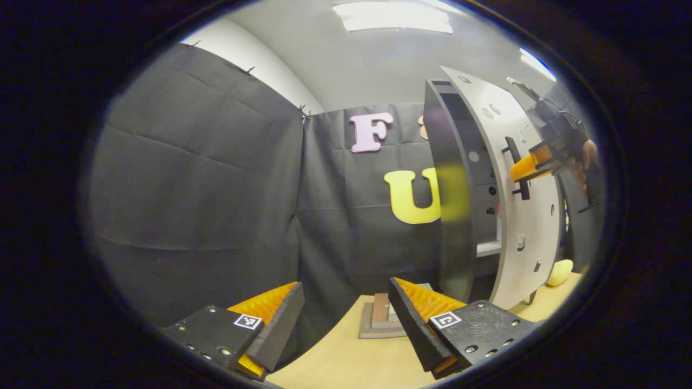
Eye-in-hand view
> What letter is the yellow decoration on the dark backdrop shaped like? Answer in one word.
U
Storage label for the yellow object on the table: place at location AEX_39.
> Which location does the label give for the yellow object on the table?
AEX_39
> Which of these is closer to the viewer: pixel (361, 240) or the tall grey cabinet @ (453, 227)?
tall grey cabinet @ (453, 227)
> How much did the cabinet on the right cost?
The photo can't show that.
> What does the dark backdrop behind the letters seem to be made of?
It seems to be made of black fabric.
